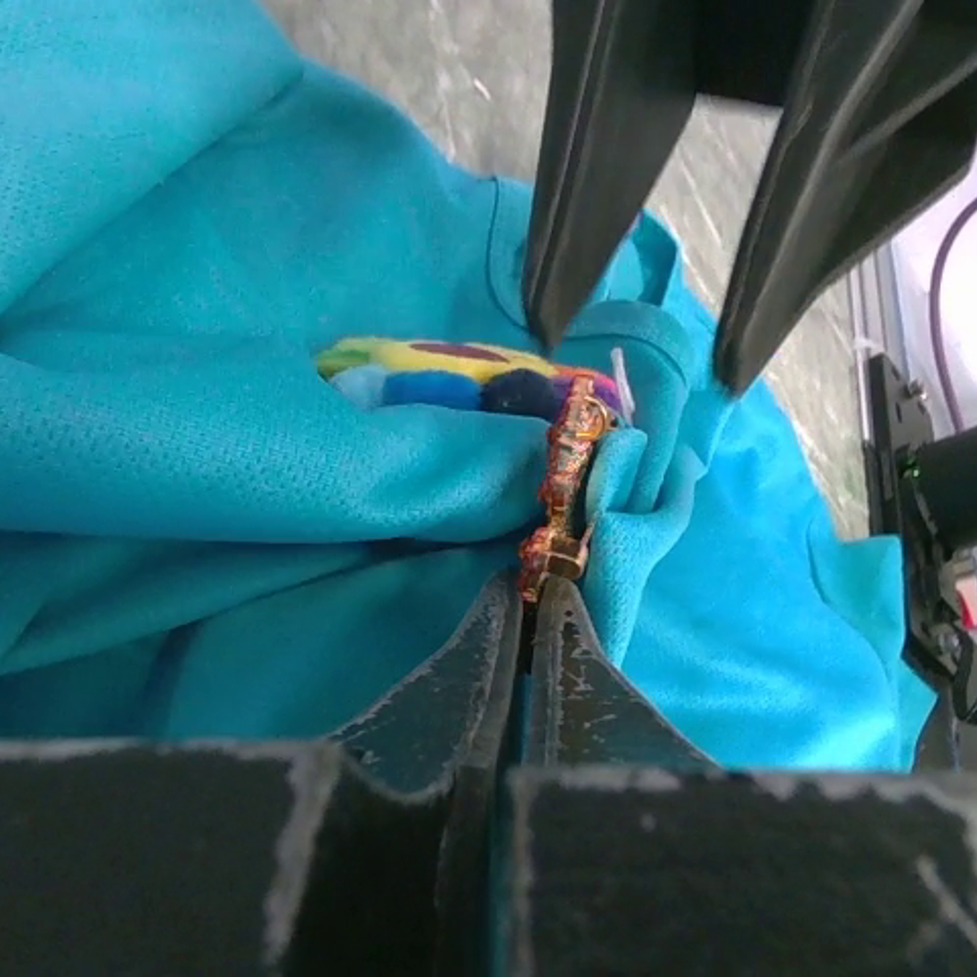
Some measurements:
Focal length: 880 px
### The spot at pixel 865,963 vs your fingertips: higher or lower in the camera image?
lower

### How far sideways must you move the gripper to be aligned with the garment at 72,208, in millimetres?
80 left

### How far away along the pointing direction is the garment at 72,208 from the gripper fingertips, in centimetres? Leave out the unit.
5.0

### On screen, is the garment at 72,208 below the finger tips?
no

